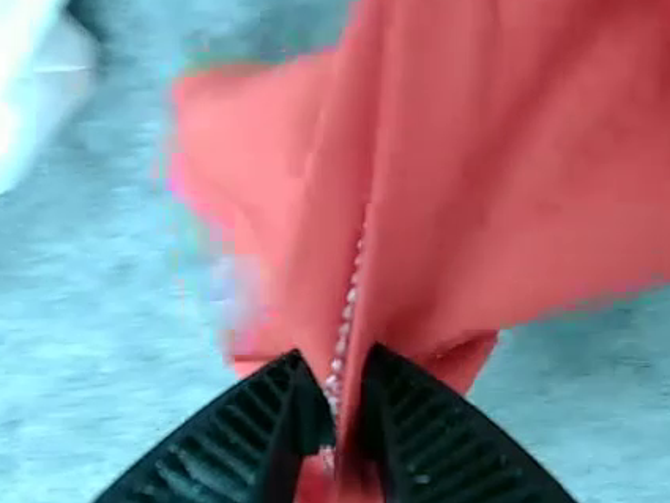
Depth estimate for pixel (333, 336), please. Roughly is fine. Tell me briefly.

From the lens, pixel (333, 336) is about 13 centimetres away.

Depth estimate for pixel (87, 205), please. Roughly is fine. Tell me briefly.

From the lens, pixel (87, 205) is about 23 centimetres away.

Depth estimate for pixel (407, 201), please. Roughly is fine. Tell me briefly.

From the lens, pixel (407, 201) is about 14 centimetres away.

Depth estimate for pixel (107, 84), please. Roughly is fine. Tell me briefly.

From the lens, pixel (107, 84) is about 21 centimetres away.

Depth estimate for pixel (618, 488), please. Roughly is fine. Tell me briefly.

From the lens, pixel (618, 488) is about 26 centimetres away.

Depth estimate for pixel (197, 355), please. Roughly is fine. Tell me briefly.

From the lens, pixel (197, 355) is about 25 centimetres away.

